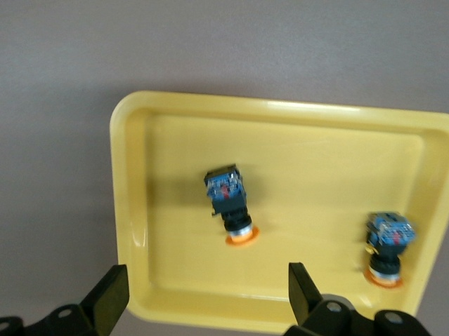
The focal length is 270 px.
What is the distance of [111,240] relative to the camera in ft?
1.07

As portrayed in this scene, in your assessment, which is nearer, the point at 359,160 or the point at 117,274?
the point at 117,274

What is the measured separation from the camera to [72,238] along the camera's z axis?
12.96 inches

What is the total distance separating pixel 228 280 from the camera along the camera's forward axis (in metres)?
0.34

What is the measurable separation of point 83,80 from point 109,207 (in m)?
0.14

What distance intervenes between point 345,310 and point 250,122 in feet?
0.66

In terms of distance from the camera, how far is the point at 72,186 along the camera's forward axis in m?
0.31

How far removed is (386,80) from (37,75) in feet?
1.12

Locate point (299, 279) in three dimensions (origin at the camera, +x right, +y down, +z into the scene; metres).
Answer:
(0.036, 0.052, 0.127)

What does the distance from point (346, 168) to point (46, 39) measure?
32.5 cm

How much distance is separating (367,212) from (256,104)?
17.5cm

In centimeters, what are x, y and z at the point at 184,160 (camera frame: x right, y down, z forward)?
(-4.3, -0.8, 29.2)

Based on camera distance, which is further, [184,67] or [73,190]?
[73,190]

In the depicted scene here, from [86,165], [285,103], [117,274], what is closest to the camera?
[117,274]

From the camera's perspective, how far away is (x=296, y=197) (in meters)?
0.30

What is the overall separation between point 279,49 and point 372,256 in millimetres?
237

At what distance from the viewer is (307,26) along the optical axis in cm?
24.4

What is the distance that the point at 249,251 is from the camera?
1.053 ft

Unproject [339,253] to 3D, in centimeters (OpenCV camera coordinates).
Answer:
(13.4, 10.0, 31.5)

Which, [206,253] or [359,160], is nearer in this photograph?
[359,160]

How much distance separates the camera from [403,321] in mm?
91

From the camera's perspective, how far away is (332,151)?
27.9 cm

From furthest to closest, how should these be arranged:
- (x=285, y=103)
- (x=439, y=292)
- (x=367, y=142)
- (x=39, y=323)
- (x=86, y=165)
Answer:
(x=439, y=292) → (x=86, y=165) → (x=367, y=142) → (x=285, y=103) → (x=39, y=323)
